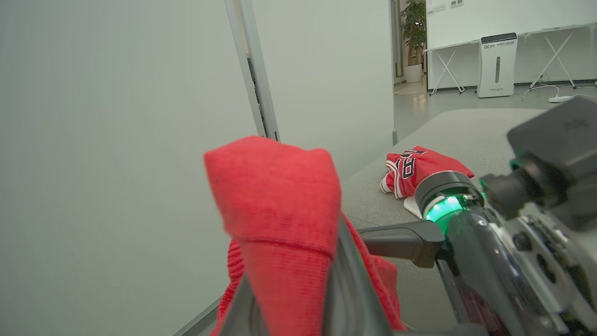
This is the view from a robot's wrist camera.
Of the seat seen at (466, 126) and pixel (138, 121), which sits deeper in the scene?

The seat seen at (466, 126) is the farther one.

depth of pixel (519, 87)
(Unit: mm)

2578 millimetres, roughly.

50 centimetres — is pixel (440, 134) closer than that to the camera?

Nope

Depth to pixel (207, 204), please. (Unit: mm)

Around 610 millimetres.

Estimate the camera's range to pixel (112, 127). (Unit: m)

Somewhere near 0.444 metres.

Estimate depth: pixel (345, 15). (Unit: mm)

Looks like 919 millimetres.

